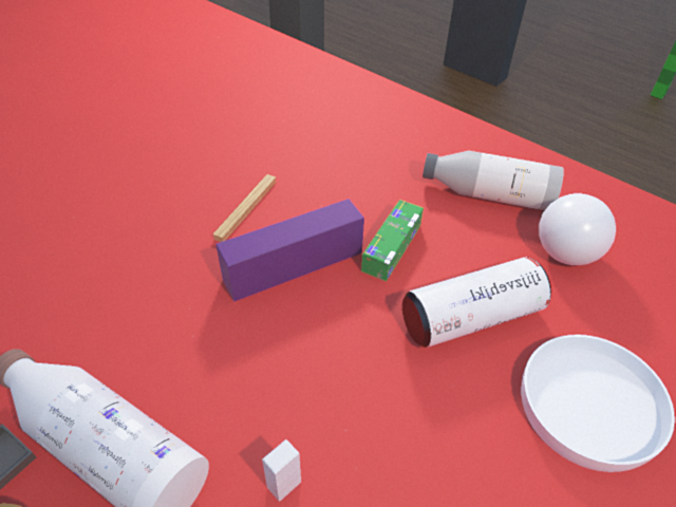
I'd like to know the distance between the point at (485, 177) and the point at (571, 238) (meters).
0.125m
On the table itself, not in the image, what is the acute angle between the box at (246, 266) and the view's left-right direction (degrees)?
28 degrees
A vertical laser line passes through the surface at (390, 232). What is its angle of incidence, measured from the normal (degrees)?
0 degrees
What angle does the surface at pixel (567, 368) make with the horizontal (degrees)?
0 degrees
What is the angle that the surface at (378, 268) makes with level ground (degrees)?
90 degrees
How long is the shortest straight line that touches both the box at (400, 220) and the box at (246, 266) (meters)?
0.011m
